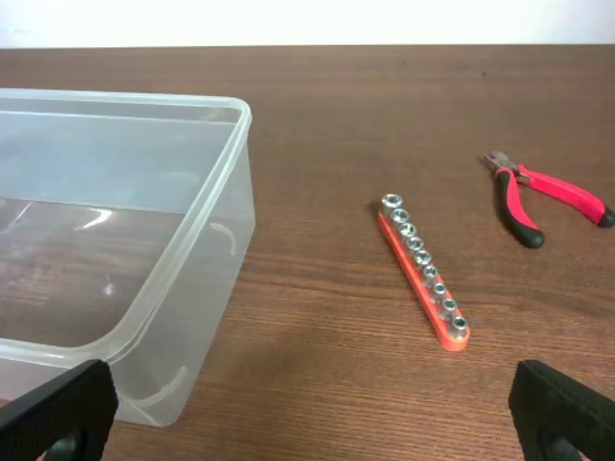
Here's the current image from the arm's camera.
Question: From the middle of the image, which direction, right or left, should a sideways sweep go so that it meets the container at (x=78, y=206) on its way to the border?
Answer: Left

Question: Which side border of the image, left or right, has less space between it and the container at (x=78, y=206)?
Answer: Left

